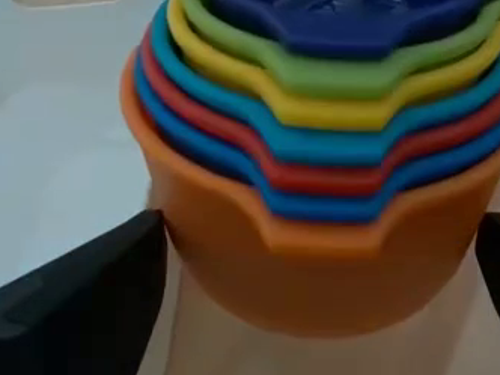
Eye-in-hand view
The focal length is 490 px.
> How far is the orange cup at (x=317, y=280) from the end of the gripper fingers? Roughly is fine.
The fingertips are 1 in from the orange cup at (x=317, y=280).
